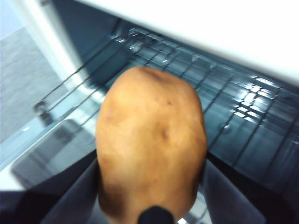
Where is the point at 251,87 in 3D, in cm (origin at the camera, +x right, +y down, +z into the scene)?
(13.0, -3.1, 27.9)

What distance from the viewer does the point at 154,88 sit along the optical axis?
97 millimetres

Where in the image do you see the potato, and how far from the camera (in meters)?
(152, 145), 0.090 meters

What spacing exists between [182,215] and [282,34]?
3.48 inches

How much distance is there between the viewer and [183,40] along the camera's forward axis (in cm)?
10.0

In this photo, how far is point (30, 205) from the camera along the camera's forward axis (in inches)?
2.41

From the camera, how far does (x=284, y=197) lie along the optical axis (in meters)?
0.211

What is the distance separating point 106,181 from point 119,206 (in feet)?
0.041

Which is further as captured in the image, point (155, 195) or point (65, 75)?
point (65, 75)

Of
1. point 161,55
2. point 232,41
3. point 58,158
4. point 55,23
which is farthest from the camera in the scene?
point 161,55

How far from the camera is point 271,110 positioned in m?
0.263

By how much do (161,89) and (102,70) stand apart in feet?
0.677

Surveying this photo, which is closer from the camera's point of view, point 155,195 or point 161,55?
point 155,195

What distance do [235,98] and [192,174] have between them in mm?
203

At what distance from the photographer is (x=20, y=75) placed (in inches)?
15.36

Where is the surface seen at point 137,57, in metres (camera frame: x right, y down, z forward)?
(-0.024, -0.082, 0.319)

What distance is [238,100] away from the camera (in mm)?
274

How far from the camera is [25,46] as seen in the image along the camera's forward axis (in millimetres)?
440
